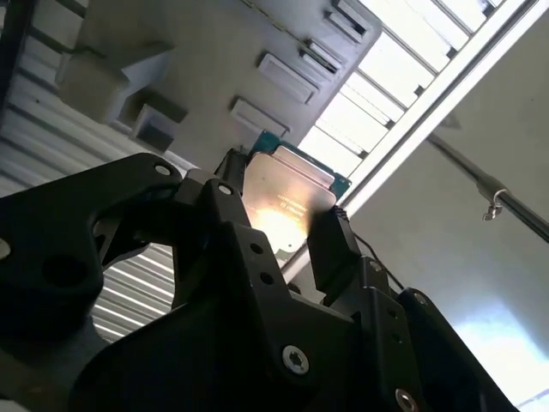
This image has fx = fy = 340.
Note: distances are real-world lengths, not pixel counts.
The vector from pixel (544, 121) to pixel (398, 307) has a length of 147 centimeters.
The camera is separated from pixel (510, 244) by 148 centimeters.
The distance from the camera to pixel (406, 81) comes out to 32 centimeters.
